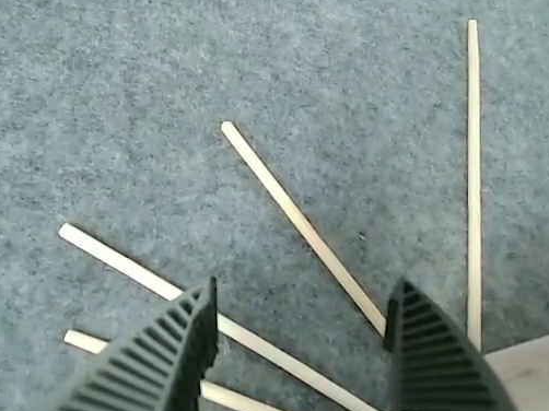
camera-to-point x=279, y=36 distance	27.7 centimetres
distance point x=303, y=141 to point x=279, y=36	6.4 centimetres
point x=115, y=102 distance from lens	23.7 centimetres
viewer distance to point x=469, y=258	27.5 centimetres
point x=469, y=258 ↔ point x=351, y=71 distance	12.3 centimetres
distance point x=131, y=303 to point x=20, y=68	12.3 centimetres
